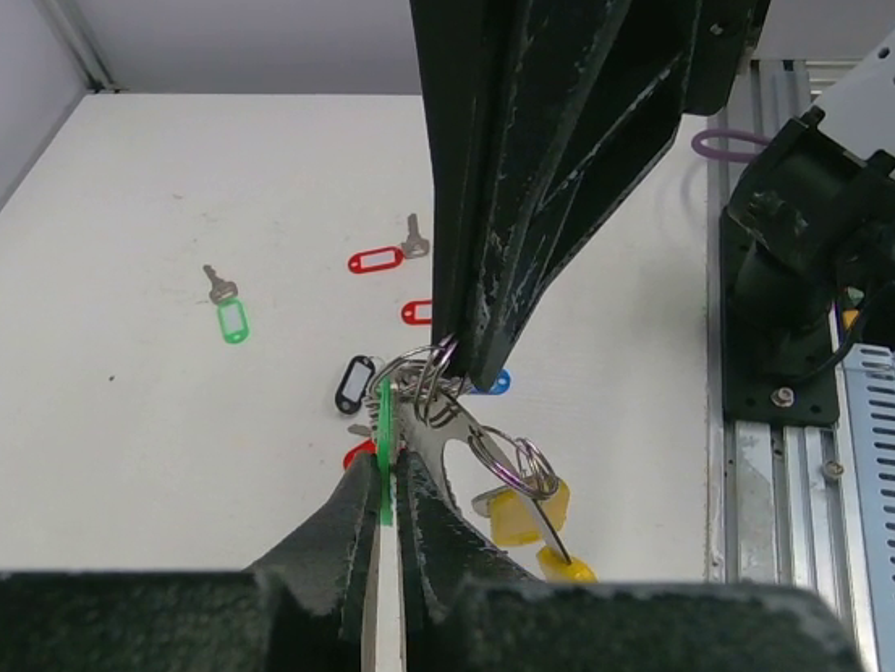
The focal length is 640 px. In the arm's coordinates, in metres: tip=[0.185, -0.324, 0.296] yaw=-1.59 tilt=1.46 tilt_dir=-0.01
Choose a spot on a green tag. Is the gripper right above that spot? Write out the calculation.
Green tag: at (233, 321)
Where the gripper would land: (469, 668)
Offset right in the image ≈ -0.184 m
Offset up in the image ≈ 0.278 m
Image right, in the arm's axes = (cos(yaw), sin(yaw)) = (cos(-1.59), sin(-1.59)) = (-0.019, -1.000)
Image up, in the arm's axes = (-sin(yaw), cos(yaw)) = (1.000, -0.019)
Move = offset right × image right + offset up × image up = -0.184 × (-0.019, -1.000) + 0.278 × (1.000, -0.019) = (0.281, 0.179) m
Target = tip + move = (0.185, -0.324) + (0.281, 0.179) = (0.466, -0.145) m
Length of the move = √(0.281² + 0.179²) = 0.333 m
Lined up (within 0.02 m)? 0.333 ≥ 0.02, so no
